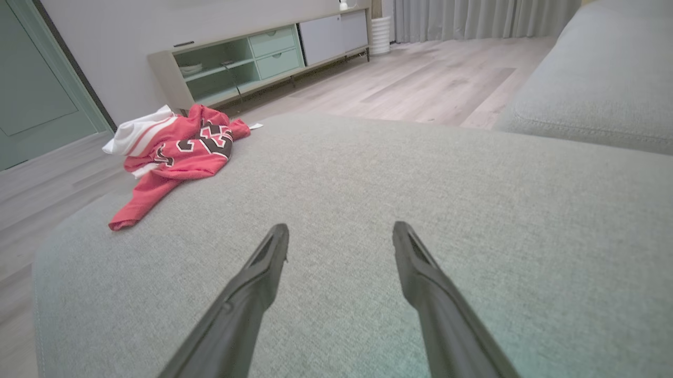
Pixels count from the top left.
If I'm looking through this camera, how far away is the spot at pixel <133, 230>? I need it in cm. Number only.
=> 27.2
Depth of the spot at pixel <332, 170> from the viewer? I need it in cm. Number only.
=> 27.4
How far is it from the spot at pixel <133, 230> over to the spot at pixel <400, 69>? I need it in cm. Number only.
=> 250.7
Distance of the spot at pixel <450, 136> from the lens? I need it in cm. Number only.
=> 30.6
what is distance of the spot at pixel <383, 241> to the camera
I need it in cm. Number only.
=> 18.1
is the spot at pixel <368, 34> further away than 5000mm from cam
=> No.
